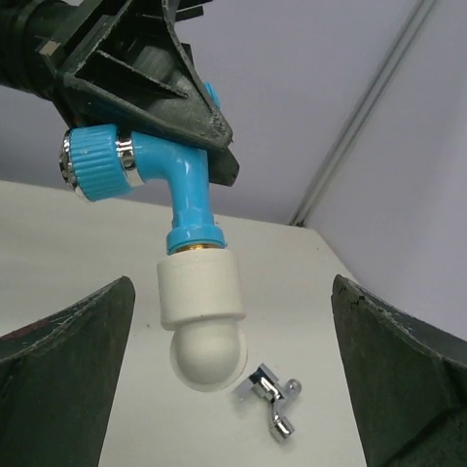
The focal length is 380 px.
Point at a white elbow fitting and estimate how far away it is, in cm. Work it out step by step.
Pixel: (200, 299)
Endpoints: (197, 249), (209, 391)
Size in pixels = √((209 - 197)² + (391 - 249)²) = 143 px
True size ≈ 5.8 cm
Depth = focal length · true size / size in pixels = 380 · 5.8 / 143 = 15.4 cm
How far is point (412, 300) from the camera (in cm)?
71.3
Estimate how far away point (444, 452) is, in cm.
7.2
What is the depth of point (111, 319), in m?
0.12
